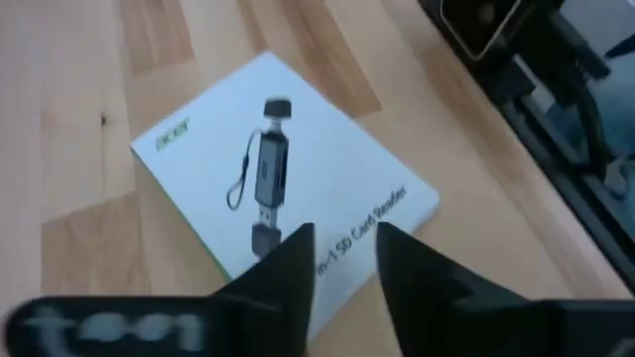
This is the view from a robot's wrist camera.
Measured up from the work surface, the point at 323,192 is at 1.7 cm.
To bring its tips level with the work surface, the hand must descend 3.6 cm.
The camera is 14.4 cm above the work surface.
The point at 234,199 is 1.6 cm above the work surface.
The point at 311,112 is 1.7 cm above the work surface.
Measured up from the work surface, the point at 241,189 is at 1.7 cm.
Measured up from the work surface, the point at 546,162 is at 0.0 cm.
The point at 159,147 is 1.6 cm above the work surface.
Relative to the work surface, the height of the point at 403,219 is 1.7 cm.
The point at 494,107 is 0.0 cm above the work surface.
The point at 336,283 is 1.6 cm above the work surface.
